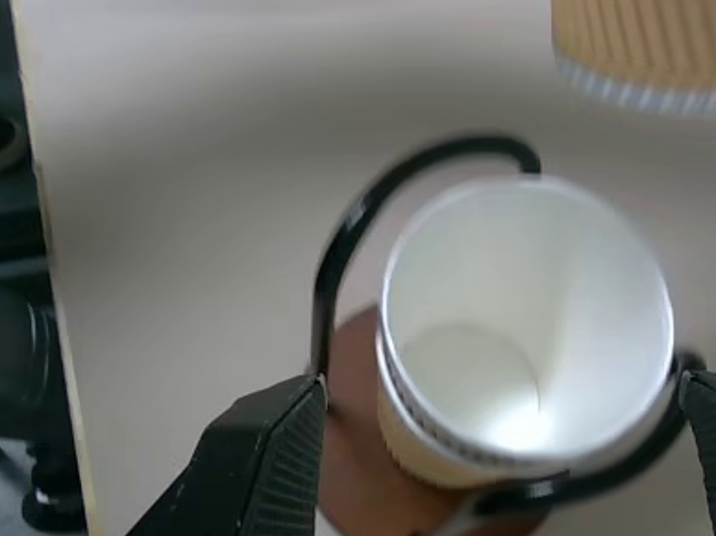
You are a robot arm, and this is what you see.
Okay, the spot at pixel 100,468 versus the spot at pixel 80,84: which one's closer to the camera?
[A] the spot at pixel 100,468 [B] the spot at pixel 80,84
[A] the spot at pixel 100,468
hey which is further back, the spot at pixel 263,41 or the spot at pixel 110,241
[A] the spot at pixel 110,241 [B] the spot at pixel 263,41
[B] the spot at pixel 263,41
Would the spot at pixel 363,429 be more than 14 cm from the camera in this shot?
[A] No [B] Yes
[B] Yes
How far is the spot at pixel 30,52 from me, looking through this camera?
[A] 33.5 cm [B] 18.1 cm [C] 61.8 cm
[A] 33.5 cm
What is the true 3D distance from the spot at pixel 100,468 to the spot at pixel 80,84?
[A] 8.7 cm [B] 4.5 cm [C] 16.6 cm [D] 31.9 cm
[C] 16.6 cm
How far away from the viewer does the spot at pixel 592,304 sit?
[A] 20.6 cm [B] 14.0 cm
[A] 20.6 cm
